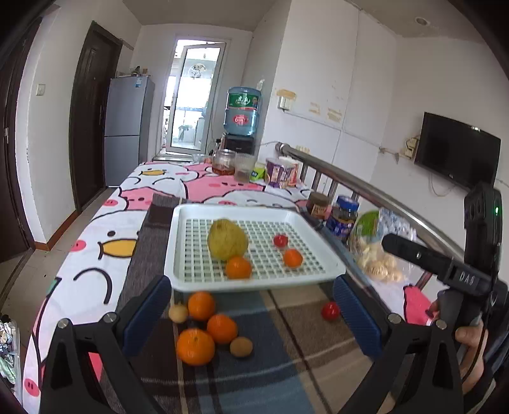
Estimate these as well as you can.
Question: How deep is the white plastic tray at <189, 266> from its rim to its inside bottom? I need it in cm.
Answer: About 3 cm

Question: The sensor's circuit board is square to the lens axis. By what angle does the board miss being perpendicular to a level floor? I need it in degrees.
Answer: About 24°

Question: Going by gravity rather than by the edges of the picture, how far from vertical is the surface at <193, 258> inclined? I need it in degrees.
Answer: About 89°

